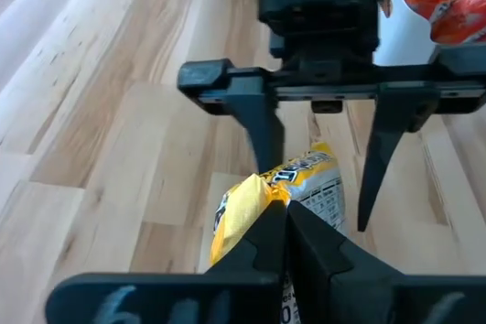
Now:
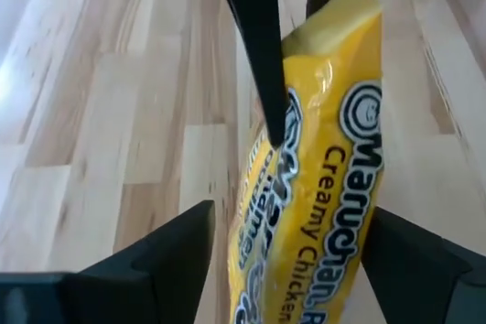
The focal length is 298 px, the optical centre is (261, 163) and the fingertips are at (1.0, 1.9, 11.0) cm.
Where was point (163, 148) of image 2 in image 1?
[188, 190]
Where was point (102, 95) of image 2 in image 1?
[128, 122]
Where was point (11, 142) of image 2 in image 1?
[18, 150]
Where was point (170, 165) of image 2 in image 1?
[194, 209]
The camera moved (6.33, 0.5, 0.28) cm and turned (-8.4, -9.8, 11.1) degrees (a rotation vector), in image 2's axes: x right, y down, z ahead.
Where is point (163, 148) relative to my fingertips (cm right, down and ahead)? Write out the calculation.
In image 1: (188, 190)
Lens distortion: small
With the camera's turn undone = (188, 190) rotated by (8.4, 9.8, -11.1) degrees = (243, 155)
Shift in x = 243 − 163 = 80 px
Pixels from centre = 243 − 261 = -18 px
Depth = (focal length × move right − pixels from centre × move ahead) / shift = (298 × 6.33 − (-18) × 0.28) / 80 = (1886.34 − (-5.04)) / 80 = 1891.38 / 80 = 23.6 cm
Right of the camera = (x − centre x) × depth / focal length = (163 − 261) × 23.6 / 298 = -7.8 cm
Down from the camera = (y − centre y) × depth / focal length = (148 − 163) × 23.6 / 298 = -1.2 cm
From the fingertips = (right, down, depth) − fingertips = (-7.8, -1.2, 23.6) − (1.0, 1.9, 11.0) = (-8.8, -3.1, 12.6) cm
Would the fingertips close on that exact spot? no
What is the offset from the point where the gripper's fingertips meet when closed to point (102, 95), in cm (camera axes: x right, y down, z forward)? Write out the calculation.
In image 1: (128, 122)
Lens distortion: small
With the camera's turn undone = (128, 122) rotated by (8.4, 9.8, -11.1) degrees = (173, 101)
Shift in x = 173 − 102 = 71 px
Pixels from centre = 173 − 261 = -88 px
Depth = (focal length × move right − pixels from centre × move ahead) / shift = (298 × 6.33 − (-88) × 0.28) / 71 = (1886.34 − (-24.64)) / 71 = 1910.98 / 71 = 26.9 cm
Right of the camera ≈ -14.5 cm
Down from the camera ≈ -6.2 cm
From the fingertips = (right, down, depth) − fingertips = (-14.5, -6.2, 26.9) − (1.0, 1.9, 11.0) = (-15.5, -8.1, 15.9) cm
Would the fingertips close on that exact spot? no
